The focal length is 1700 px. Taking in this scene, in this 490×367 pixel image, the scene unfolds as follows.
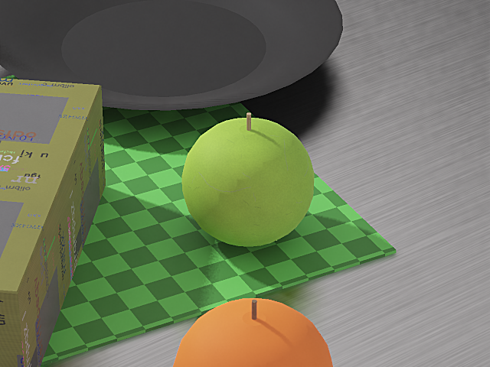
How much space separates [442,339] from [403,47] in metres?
0.33

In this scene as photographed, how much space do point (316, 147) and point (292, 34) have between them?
0.13m

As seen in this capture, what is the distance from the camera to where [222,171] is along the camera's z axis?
0.93 meters

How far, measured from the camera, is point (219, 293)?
0.93 metres

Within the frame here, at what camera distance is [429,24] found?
1.21 meters

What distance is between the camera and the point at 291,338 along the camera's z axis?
2.604ft

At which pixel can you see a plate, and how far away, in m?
(168, 47), 1.161 m

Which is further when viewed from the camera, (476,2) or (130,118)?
(476,2)

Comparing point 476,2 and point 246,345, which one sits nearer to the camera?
point 246,345

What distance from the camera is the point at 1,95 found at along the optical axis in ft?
3.19

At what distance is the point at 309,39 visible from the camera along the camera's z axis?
3.767ft

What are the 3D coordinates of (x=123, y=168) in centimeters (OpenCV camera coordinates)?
(-7.4, -0.9, 103.8)

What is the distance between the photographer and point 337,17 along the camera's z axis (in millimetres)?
1157

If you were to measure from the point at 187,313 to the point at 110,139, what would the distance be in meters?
0.19

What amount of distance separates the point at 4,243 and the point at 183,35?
1.184 feet

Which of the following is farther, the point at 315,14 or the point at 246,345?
the point at 315,14

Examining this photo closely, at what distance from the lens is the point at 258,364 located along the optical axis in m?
0.78

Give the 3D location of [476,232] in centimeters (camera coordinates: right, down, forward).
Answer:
(13.4, 2.9, 98.7)
